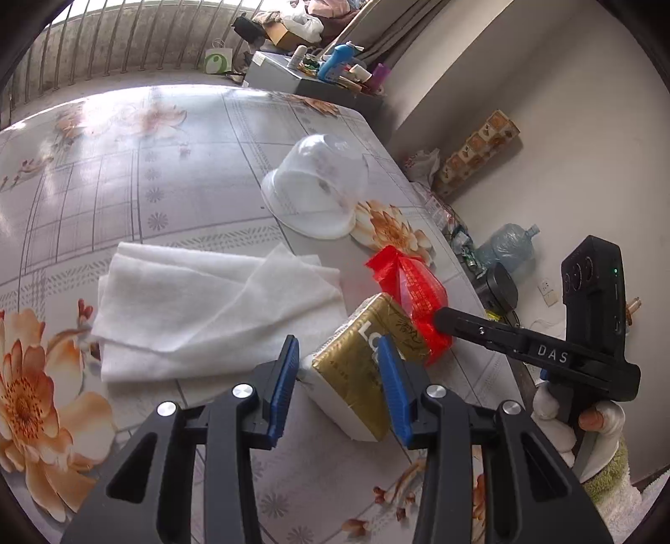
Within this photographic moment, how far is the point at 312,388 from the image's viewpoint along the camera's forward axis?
11.5cm

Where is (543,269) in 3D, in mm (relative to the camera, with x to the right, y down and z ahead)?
(1325, -79, 1247)

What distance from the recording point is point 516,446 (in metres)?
0.047

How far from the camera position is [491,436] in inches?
2.39

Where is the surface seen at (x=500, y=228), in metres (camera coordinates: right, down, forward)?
(0.994, -0.324, 1.298)

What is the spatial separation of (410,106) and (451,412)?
4.506 ft

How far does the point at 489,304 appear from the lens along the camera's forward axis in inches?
42.99

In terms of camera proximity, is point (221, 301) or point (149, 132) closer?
point (221, 301)

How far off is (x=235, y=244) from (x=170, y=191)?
0.066m

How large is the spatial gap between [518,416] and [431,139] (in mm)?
1613

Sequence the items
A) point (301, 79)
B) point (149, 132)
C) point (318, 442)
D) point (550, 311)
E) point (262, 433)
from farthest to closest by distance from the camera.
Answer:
1. point (550, 311)
2. point (301, 79)
3. point (149, 132)
4. point (318, 442)
5. point (262, 433)

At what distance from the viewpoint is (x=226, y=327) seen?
0.127 meters

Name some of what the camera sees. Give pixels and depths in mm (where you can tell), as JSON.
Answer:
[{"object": "flowered tabletop", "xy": [126, 176], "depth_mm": 130}, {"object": "gold tissue pack", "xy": [360, 377], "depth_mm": 114}, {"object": "clear plastic bowl", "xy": [320, 184]}, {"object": "white cloth", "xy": [210, 310], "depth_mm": 127}, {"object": "red wrapper", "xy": [413, 293], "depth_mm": 191}]

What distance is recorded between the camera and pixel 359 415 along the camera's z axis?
105mm

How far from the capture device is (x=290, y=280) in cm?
16.1

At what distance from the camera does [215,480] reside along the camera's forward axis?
0.137 feet

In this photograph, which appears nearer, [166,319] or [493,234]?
[166,319]

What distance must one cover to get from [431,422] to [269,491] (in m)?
0.089
